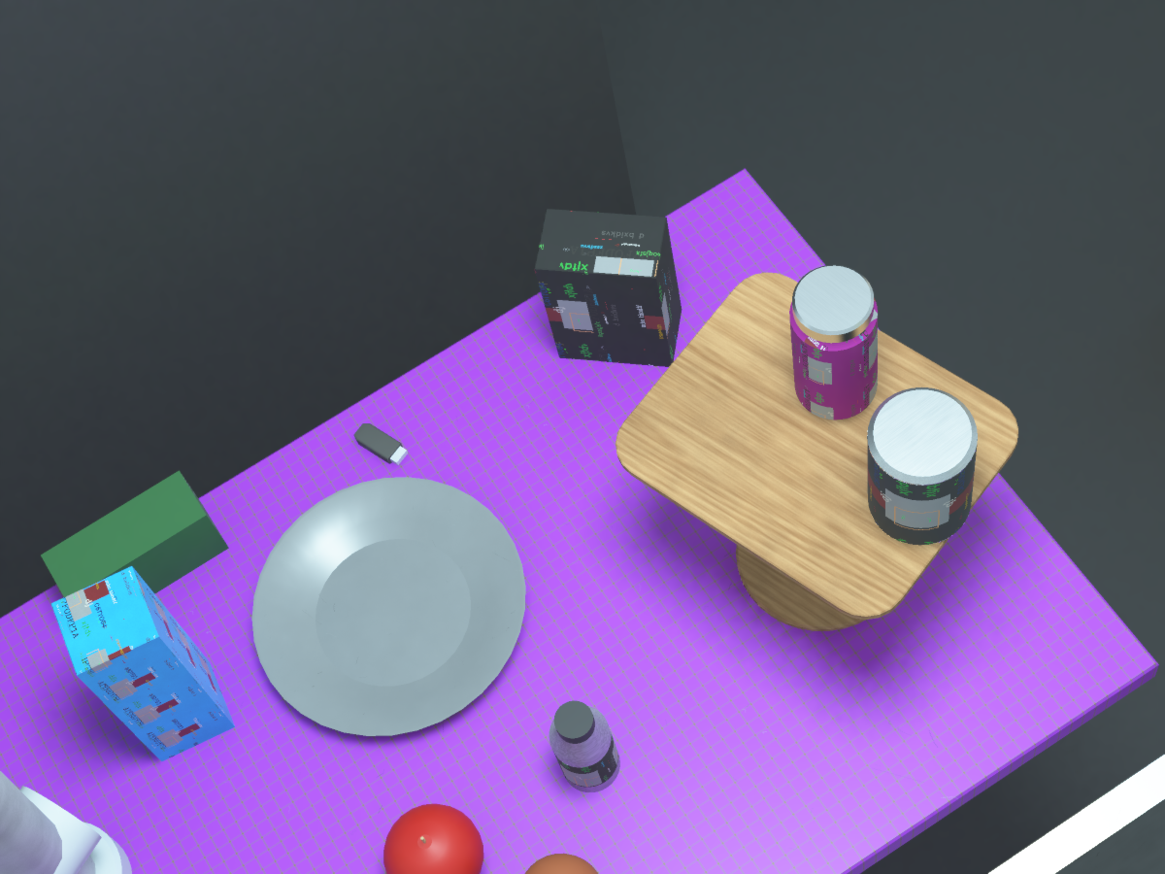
- The box at (142, 664) vs the plug at (380, 444): is the first one nearer the camera? Answer yes or no.
- Yes
- Point (123, 400) vs point (416, 516): is the first one nearer the camera? Answer yes or no.
- No
- Point (277, 687) vs the jar at (834, 342): is the first one nearer the camera? Answer yes or no.
- No
- Point (179, 126) vs point (170, 669): is the first one nearer the camera? Answer yes or no.
- No
- For this image, is the bottle at (584, 747) less than 0.7 meters away from the camera? Answer yes or no.
- No
- Compute the depth of point (398, 611) in camera coordinates. Reply in plain English.
- Seen from the camera, point (398, 611) lies at a depth of 1.75 meters.
